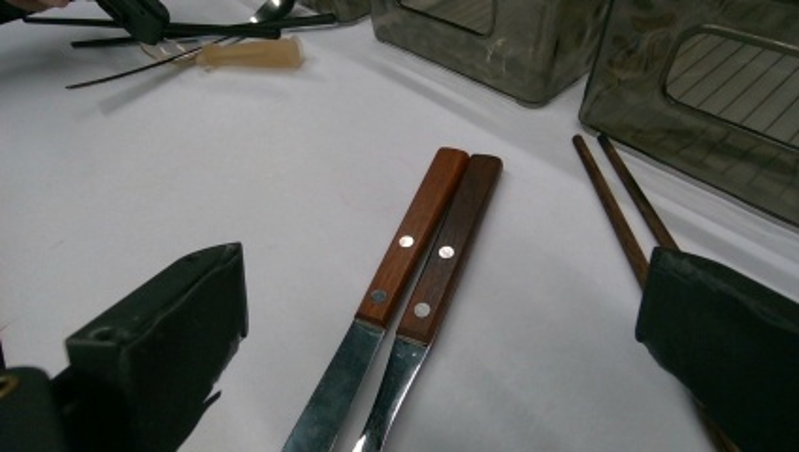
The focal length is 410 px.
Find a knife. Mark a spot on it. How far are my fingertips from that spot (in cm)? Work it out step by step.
Where the fingertips would meet: pixel (431, 250), depth ≈ 11.2 cm
Knife: pixel (423, 317), depth ≈ 14.5 cm
Ahead = object depth − fingertip depth = 14.5 − 11.2 = 3.3 cm
Right of the fingertips ≈ 0.0 cm
Down from the fingertips ≈ 2.6 cm
Total distance = √(ahead² + right² + down²) = √(3.3² + 0.0² + 2.6²) = 4.2 cm
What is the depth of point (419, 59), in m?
0.277
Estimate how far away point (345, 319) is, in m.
0.158
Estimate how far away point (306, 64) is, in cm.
29.3
